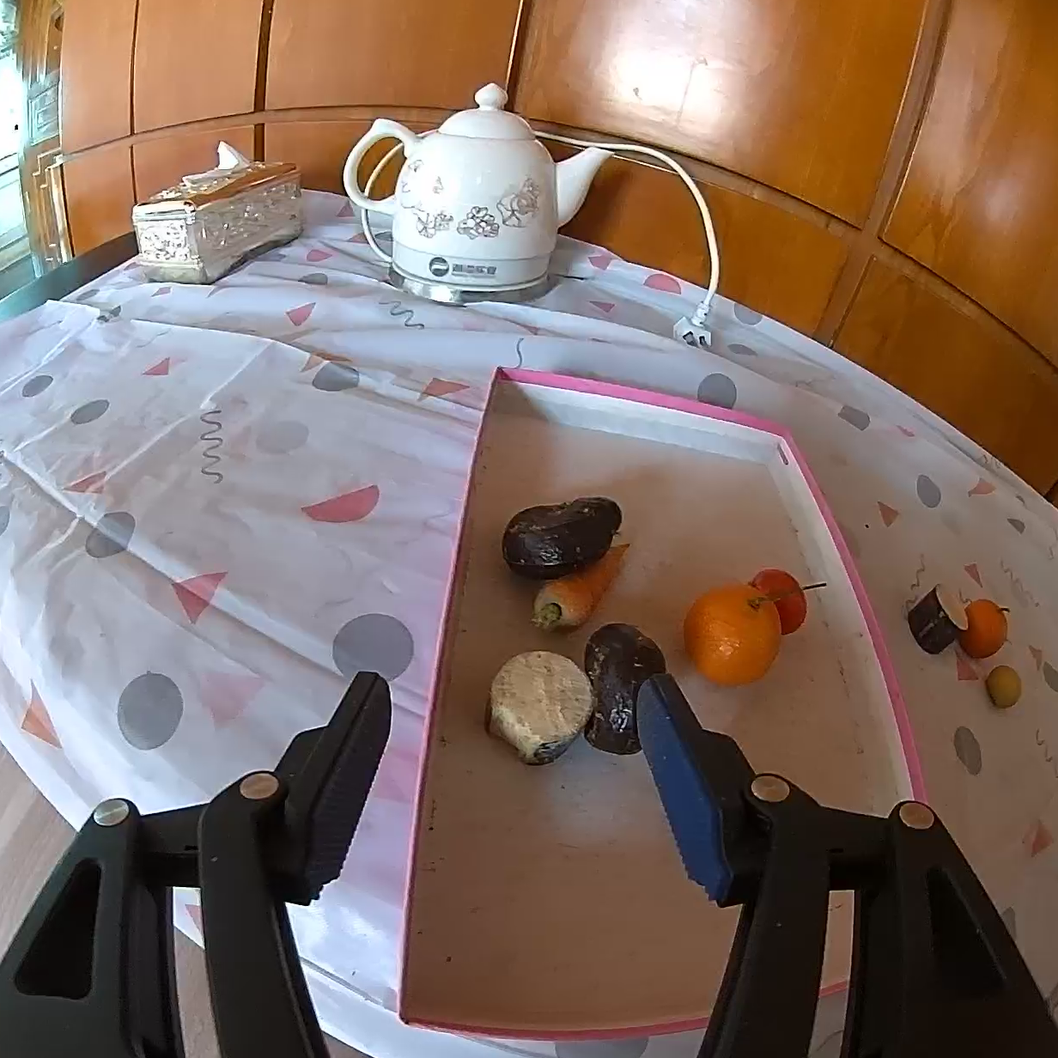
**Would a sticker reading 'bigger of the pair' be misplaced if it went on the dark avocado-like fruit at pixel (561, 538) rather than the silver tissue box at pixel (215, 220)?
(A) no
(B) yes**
(B)

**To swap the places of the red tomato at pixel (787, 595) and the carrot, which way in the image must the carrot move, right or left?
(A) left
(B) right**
(B)

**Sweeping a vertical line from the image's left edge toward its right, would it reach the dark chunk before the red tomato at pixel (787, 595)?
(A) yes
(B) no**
(A)

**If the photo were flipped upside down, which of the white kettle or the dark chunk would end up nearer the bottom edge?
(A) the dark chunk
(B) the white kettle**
(B)

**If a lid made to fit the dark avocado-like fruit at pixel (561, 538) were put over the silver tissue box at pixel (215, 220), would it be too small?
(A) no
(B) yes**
(B)

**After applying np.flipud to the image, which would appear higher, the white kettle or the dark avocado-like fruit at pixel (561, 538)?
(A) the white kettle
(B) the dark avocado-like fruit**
(B)

